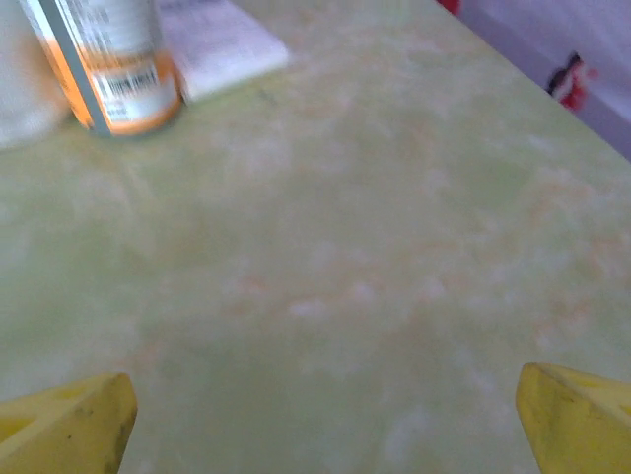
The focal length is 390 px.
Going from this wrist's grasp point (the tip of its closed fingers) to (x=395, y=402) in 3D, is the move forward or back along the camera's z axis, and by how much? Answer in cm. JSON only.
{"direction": "forward", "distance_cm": 3.6}

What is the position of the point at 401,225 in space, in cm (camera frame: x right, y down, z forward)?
(3.9, -0.6, 17.7)

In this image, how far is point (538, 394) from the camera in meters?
0.09

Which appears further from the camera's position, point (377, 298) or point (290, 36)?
point (290, 36)

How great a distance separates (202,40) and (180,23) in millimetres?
24

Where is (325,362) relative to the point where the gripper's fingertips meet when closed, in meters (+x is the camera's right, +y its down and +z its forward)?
(0.001, 0.008, 0.042)

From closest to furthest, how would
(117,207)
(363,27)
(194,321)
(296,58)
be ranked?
(194,321) < (117,207) < (296,58) < (363,27)

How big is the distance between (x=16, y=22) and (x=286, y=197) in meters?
0.14

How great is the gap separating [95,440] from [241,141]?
15.5 centimetres

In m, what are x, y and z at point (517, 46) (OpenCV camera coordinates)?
(0.177, -0.169, 0.338)

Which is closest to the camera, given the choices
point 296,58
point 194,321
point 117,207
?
point 194,321

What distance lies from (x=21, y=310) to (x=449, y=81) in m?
0.27

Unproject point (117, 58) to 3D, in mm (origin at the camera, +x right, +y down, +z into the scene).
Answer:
(-86, -77, 164)

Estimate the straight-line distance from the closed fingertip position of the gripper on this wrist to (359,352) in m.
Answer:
0.05

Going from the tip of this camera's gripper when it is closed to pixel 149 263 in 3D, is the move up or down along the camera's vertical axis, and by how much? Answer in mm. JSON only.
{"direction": "up", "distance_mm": 26}

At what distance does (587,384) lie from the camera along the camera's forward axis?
7.8 centimetres

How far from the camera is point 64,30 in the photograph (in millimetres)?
151

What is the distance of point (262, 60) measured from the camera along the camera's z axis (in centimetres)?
23.2

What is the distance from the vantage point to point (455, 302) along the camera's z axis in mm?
155

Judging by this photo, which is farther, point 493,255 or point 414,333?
point 493,255

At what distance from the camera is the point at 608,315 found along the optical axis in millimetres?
157

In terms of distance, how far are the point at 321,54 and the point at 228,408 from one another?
0.769 feet

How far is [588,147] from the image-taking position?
0.23m

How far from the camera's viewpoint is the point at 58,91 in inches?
7.35

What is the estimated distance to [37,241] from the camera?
15.5cm

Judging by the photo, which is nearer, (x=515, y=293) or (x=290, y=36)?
(x=515, y=293)

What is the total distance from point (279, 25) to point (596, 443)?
30.7 centimetres
